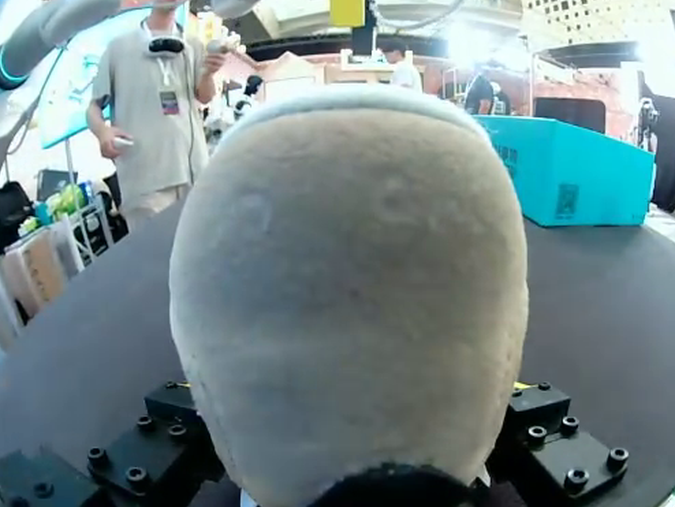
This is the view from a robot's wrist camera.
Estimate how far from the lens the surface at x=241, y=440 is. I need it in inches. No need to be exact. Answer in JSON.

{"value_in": 2}

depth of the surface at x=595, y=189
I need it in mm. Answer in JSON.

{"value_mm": 274}

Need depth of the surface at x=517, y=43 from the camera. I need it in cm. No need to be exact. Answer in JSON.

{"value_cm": 354}

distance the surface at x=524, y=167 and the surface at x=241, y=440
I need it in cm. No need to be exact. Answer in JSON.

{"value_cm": 43}

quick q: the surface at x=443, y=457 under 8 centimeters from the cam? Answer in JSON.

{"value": true}

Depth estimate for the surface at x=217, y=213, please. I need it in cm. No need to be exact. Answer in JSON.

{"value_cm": 5}

